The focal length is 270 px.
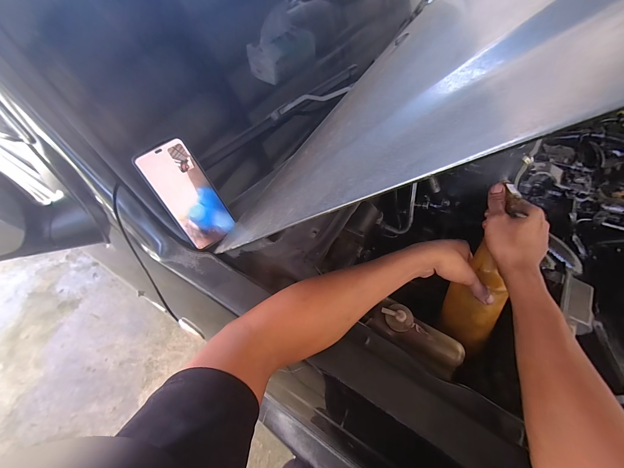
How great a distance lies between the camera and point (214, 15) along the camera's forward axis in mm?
1744

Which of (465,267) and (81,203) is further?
(81,203)

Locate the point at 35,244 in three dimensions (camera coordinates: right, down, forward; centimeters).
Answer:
(-45.0, 1.8, 43.5)

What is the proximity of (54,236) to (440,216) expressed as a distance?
92.0cm

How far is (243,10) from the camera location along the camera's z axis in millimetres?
1824

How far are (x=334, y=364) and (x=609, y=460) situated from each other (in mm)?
264

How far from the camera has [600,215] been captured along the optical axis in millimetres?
630

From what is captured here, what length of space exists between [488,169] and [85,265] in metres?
2.196

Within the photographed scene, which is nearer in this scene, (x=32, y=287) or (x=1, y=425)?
(x=1, y=425)

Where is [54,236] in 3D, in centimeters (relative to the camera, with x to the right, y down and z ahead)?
(-43.4, 0.4, 45.0)

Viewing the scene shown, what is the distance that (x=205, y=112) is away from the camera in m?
1.600

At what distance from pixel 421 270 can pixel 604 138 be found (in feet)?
2.604

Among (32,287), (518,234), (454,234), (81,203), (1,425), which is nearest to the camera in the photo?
(518,234)

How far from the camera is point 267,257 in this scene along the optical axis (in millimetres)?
452

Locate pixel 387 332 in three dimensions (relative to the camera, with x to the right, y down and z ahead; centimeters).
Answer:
(12.4, 16.2, 43.8)

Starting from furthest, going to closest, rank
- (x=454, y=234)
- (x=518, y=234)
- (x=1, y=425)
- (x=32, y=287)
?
(x=32, y=287) > (x=1, y=425) > (x=454, y=234) > (x=518, y=234)

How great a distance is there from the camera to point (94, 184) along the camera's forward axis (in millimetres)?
406

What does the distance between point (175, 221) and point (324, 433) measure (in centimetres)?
41.6

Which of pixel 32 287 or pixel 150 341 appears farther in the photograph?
pixel 32 287

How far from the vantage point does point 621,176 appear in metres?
0.651

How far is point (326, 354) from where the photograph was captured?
347 millimetres

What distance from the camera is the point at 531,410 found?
298mm

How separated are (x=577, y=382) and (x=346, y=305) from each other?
0.252 meters
